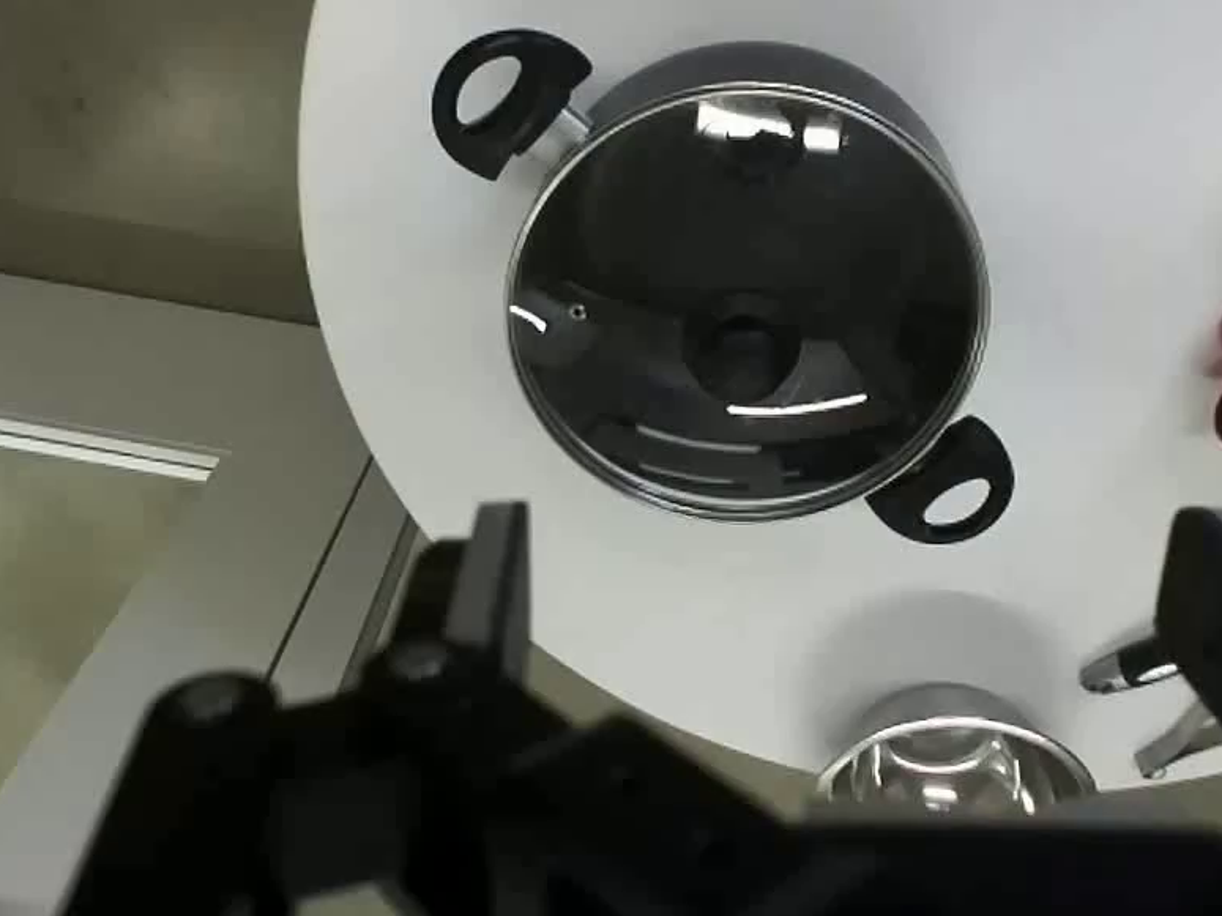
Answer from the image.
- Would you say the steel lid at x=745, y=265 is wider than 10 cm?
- yes
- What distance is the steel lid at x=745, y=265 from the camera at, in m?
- approximately 0.622 m
